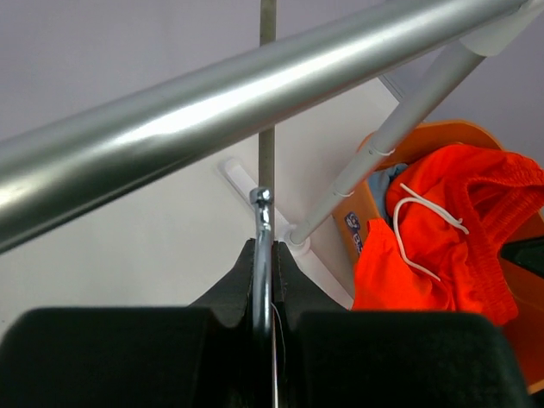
[request] Tell me the distance from the viewpoint to the rail at (254, 99). Answer "skip" if you can't see it.
[reply] Approximately 8.4 centimeters
[request] Work out which of the surface at (535, 335) and the surface at (278, 113) is closer to the camera.
[reply] The surface at (278, 113)
